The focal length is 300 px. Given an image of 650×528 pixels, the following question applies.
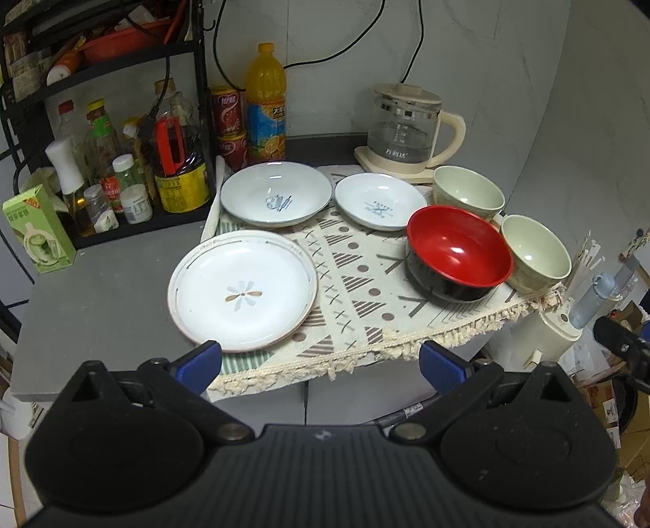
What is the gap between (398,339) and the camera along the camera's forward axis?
384 millimetres

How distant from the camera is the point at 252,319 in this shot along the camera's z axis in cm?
37.7

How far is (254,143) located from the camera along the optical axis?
0.58 metres

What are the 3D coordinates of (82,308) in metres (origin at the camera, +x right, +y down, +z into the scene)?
(-0.385, 0.061, 0.371)

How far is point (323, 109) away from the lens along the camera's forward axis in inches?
25.39

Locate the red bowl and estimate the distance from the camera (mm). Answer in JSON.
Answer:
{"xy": [459, 252], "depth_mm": 459}

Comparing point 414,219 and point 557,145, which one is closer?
point 414,219

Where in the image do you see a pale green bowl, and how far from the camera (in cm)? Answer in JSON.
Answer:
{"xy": [536, 253], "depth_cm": 47.1}

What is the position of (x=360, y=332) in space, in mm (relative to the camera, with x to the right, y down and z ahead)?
(49, 78, 375)

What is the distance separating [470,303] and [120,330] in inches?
20.52

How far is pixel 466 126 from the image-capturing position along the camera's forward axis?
0.79 meters

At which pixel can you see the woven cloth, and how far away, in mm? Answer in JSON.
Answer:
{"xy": [365, 300], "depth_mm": 416}

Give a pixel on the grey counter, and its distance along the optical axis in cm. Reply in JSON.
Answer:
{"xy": [101, 293], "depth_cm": 39.5}

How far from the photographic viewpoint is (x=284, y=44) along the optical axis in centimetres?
50.1

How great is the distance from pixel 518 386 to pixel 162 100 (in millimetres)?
489

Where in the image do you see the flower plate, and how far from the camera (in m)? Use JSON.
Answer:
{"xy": [243, 291], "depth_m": 0.407}

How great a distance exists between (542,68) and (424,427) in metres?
1.20

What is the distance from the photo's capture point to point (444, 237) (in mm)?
465

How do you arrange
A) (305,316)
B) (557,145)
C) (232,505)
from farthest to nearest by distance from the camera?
(557,145), (305,316), (232,505)

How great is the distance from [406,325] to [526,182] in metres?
1.06

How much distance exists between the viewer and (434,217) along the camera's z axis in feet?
1.48

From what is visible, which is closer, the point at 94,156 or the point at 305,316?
the point at 305,316
